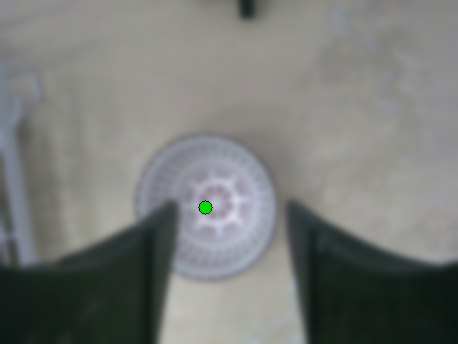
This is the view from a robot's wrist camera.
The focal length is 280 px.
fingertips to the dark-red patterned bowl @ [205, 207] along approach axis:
6.2 cm
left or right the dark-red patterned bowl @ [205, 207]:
Left
